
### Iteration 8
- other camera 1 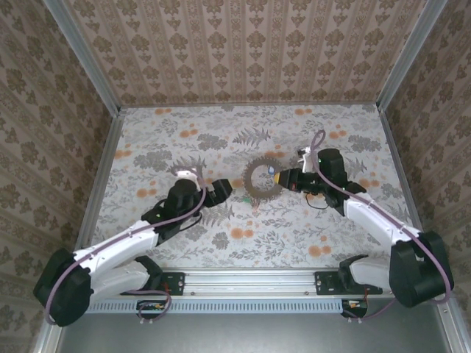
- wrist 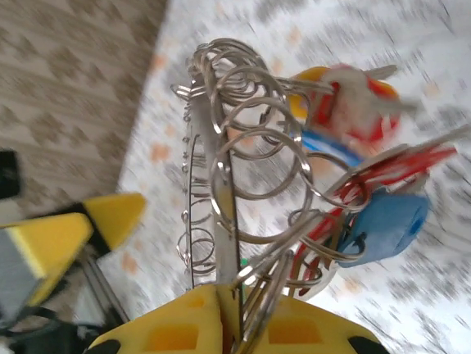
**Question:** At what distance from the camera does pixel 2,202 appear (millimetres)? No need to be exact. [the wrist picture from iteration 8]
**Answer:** Relative to the camera, pixel 2,202 sits at a depth of 249 mm.


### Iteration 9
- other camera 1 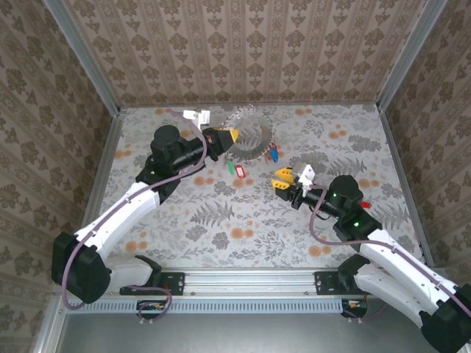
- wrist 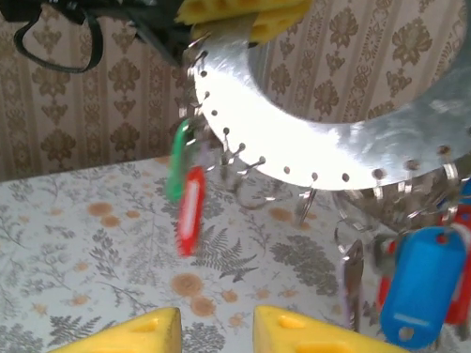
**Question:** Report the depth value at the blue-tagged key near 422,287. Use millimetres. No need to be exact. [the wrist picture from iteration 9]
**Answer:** The z-distance from the camera to the blue-tagged key near 422,287 is 128 mm.

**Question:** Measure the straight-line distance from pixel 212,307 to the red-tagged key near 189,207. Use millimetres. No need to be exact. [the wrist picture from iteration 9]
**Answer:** The vector from pixel 212,307 to the red-tagged key near 189,207 has a length of 301 mm.

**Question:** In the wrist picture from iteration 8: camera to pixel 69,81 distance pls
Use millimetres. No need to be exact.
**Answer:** The estimated depth of pixel 69,81 from the camera is 675 mm.

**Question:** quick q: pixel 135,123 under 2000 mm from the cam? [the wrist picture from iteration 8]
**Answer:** yes

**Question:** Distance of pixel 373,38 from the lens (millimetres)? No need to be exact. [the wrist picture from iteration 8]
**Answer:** The range from the camera to pixel 373,38 is 266 mm.

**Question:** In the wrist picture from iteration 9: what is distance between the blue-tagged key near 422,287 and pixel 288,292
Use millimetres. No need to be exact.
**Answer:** The straight-line distance between the blue-tagged key near 422,287 and pixel 288,292 is 373 mm.

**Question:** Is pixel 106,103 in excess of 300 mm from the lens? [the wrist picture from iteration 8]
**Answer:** yes

